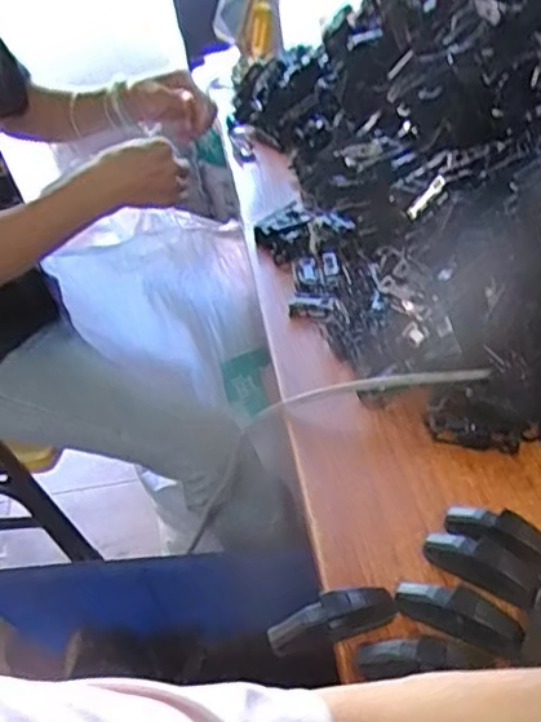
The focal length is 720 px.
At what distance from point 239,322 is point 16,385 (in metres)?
0.317

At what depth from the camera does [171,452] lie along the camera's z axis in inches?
33.73

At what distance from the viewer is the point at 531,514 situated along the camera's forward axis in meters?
0.458

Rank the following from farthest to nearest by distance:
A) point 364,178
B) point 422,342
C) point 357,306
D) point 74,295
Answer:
point 74,295, point 364,178, point 357,306, point 422,342

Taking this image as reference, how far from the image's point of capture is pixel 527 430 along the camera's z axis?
51.4 cm

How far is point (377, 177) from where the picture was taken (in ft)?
2.594

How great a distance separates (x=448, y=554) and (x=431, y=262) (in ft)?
0.995

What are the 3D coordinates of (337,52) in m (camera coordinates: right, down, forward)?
(0.097, -0.403, 1.057)

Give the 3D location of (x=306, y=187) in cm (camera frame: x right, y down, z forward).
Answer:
(4.7, -19.7, 90.3)

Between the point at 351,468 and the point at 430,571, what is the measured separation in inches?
4.17

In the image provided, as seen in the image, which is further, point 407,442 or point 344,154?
point 344,154

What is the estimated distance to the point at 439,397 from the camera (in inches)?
21.37

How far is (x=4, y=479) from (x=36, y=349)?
20.1cm

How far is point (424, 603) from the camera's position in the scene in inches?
15.47

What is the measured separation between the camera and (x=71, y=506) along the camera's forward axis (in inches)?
55.93

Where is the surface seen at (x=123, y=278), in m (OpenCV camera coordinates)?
(-0.166, -0.089, 0.902)

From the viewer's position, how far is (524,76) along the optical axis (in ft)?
2.404

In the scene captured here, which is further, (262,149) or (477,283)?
(262,149)

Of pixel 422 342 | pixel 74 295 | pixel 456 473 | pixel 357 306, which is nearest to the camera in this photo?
pixel 456 473

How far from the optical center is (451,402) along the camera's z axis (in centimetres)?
53.1

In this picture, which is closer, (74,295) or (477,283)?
(477,283)

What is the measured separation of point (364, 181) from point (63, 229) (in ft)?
1.076

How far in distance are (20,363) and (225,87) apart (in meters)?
0.685
